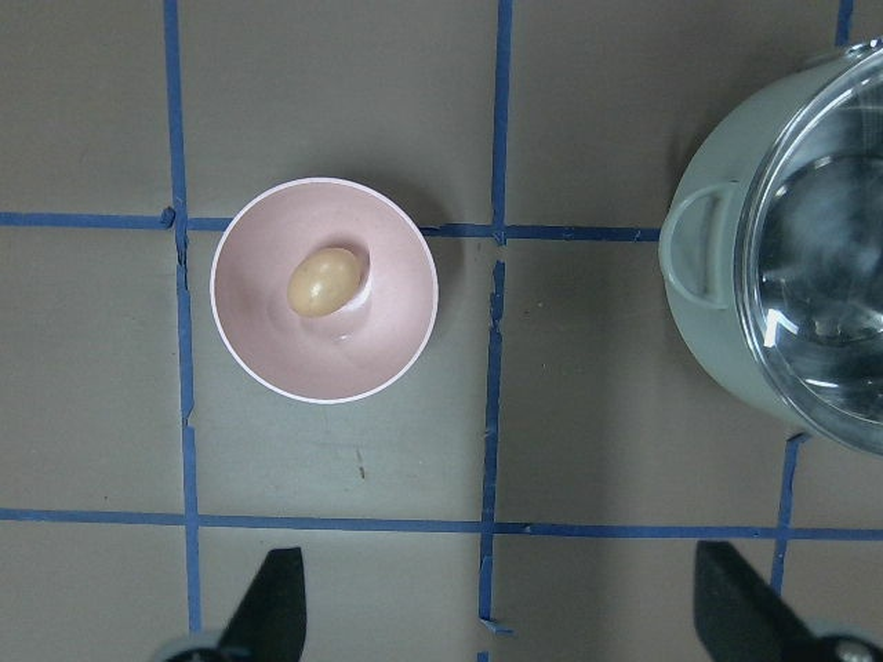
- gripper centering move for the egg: 10 cm to the left; 6 cm up
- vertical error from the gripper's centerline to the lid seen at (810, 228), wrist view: 10 cm up
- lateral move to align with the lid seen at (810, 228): 23 cm to the right
